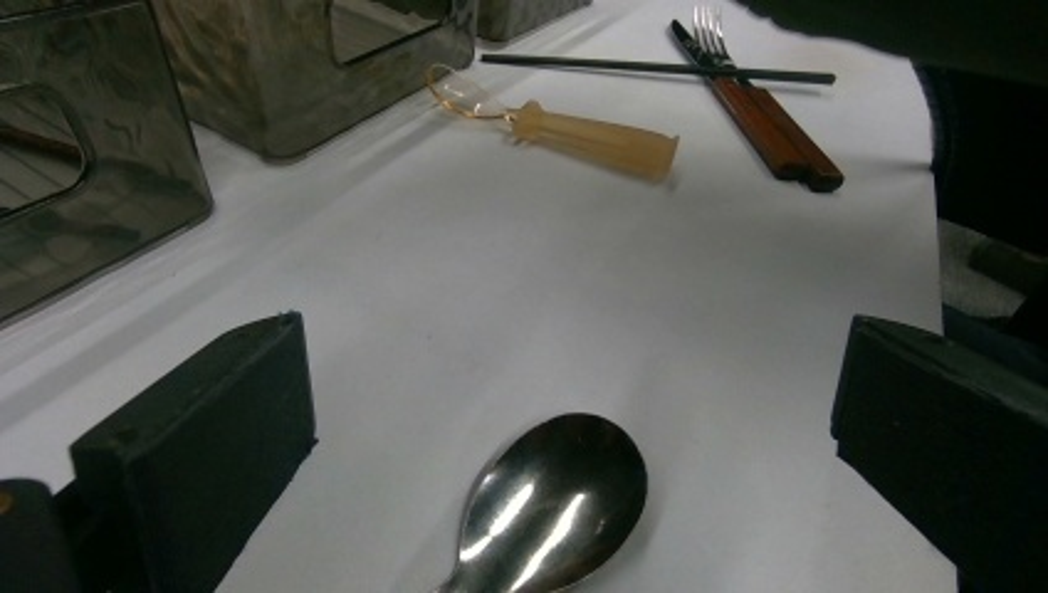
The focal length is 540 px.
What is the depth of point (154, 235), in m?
0.183
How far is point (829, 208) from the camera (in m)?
0.271
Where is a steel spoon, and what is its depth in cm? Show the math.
Position in the image: (557, 502)
Endpoints: (465, 502), (643, 502)
Span in the image = 643 − 465 = 178 px
True span ≈ 4.5 cm
Depth = focal length × true span / span in the image = 540 × 4.5 / 178 = 13.7 cm
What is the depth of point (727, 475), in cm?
16.0
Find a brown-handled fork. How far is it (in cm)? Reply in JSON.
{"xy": [764, 117], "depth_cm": 30.8}
